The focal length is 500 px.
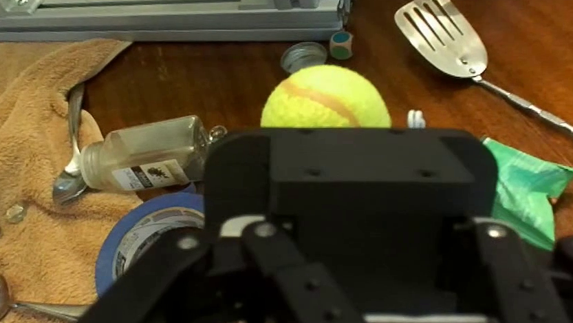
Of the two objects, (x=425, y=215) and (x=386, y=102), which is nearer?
(x=425, y=215)

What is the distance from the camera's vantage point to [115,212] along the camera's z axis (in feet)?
1.35

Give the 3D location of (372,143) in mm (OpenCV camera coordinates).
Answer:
(27, -6, 159)

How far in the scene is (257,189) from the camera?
0.16 metres

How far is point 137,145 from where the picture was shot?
0.41m

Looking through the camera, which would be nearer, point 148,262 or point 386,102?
point 148,262

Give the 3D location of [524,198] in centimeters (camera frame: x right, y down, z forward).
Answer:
(14.6, 2.3, 32.1)

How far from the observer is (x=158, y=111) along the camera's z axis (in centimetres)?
49.3

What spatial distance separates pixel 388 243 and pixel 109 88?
460 mm

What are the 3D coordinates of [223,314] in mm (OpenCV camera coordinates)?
(-15, 36, 119)

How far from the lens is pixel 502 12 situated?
467 millimetres

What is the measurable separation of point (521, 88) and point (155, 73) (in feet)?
1.15

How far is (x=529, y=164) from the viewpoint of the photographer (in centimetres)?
33.1

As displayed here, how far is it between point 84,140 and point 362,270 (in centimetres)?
40.6

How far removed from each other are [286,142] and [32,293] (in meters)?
0.32

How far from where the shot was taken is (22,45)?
612mm

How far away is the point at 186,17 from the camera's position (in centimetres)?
51.9

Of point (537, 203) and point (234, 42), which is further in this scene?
point (234, 42)

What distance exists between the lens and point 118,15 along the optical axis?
541mm

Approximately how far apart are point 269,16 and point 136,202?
21.9 cm

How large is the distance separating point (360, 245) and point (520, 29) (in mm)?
385

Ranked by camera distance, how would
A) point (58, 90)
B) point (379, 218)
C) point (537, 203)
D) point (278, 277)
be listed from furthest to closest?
point (58, 90) → point (537, 203) → point (379, 218) → point (278, 277)

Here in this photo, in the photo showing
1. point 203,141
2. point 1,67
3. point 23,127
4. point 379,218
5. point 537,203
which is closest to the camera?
point 379,218
